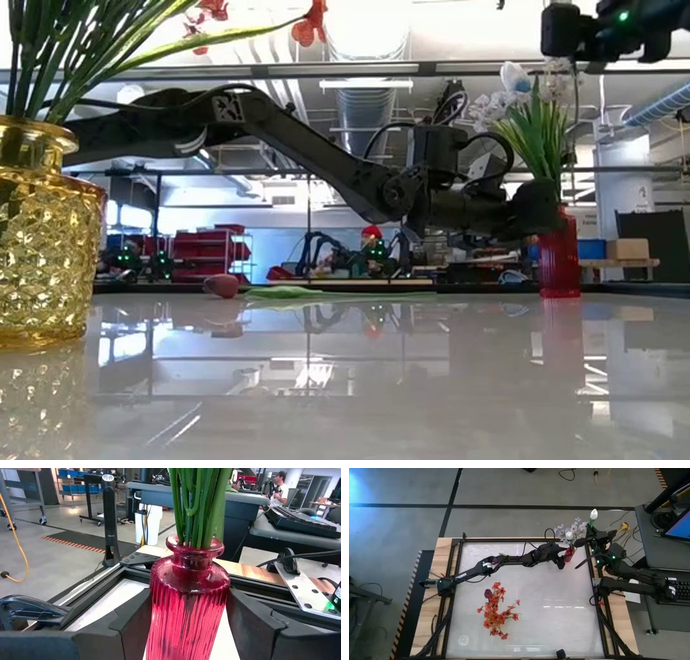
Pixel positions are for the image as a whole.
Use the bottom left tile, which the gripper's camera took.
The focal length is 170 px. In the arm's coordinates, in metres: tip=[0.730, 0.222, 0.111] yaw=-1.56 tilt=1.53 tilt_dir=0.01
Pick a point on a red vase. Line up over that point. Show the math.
Red vase: at (187, 607)
Spot straight below the gripper: (188, 595)
Error right in the image: about -0.001 m
Error up in the image: about -0.014 m
Image right, in the arm's axes = (cos(yaw), sin(yaw)) = (cos(-1.56), sin(-1.56)) = (0.011, -1.000)
Image up, in the arm's axes = (-sin(yaw), cos(yaw)) = (1.000, 0.011)
Move = error right * image right + error up * image up = -0.001 * (0.011, -1.000) + (-0.014) * (1.000, 0.011) = (-0.014, 0.001) m
Goal = tip + move = (0.730, 0.222) + (-0.014, 0.001) = (0.716, 0.223) m
Distance to move = sqrt((-0.014)^2 + 0.001^2) = 0.014 m
Lined up already (within 0.02 m)? 0.014 < 0.02, so yes
